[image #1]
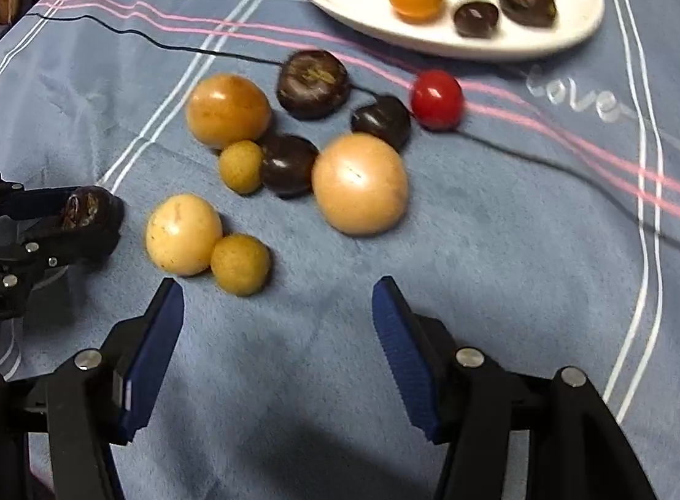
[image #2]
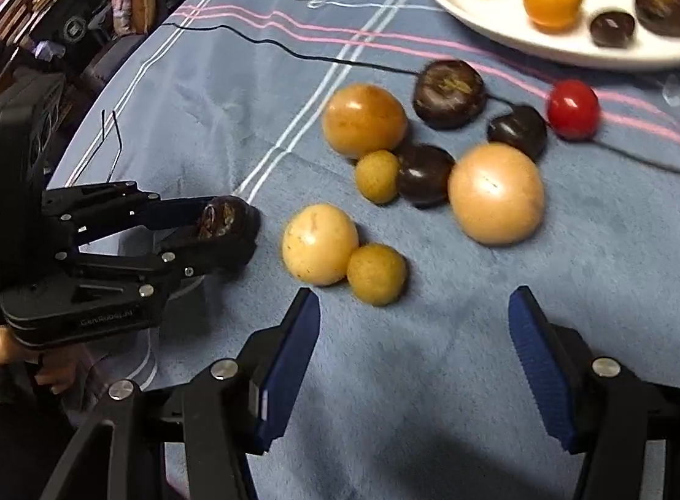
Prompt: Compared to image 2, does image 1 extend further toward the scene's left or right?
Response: right

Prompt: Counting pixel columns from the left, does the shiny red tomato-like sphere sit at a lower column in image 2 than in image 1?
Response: no

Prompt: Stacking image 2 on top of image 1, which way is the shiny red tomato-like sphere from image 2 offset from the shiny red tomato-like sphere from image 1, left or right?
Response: right

